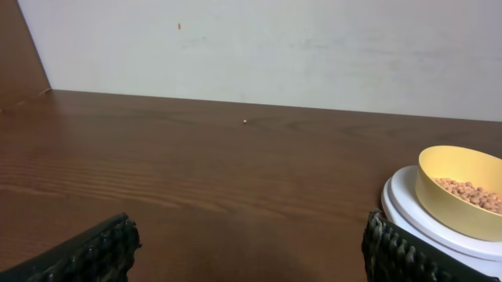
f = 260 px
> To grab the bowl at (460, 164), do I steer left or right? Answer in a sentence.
In this image, the bowl sits on the gripper's right.
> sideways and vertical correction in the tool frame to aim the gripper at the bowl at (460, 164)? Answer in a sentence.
In the gripper's frame, pointing the fingers straight at the bowl at (460, 164) calls for a shift of 10.1 in right and 3.6 in down.
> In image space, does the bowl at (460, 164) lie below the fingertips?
No.
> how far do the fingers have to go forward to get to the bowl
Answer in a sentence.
Along the gripper's pointing direction, the bowl lies ahead of the fingertips by 7.8 in.
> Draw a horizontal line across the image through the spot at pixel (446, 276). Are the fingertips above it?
Yes.
